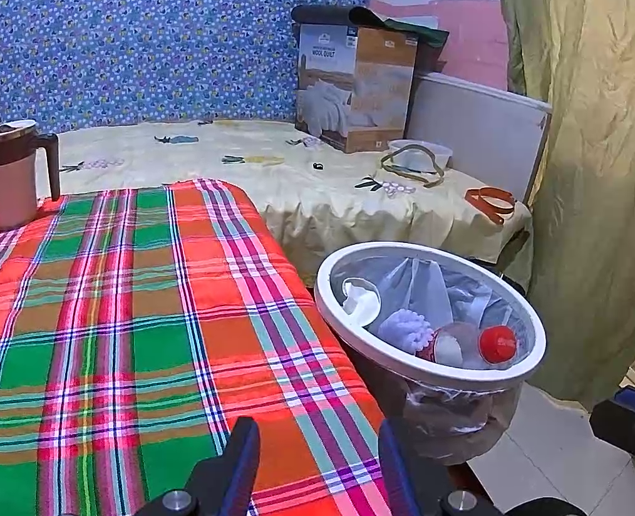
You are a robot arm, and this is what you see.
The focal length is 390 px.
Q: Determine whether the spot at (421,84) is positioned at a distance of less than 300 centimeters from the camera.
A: Yep
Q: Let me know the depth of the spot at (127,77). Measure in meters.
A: 1.273
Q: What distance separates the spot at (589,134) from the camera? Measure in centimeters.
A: 82.9
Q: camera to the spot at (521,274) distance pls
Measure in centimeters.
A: 108.6
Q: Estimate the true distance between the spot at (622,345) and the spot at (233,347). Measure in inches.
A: 41.4
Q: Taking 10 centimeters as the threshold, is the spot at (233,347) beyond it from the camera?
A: Yep
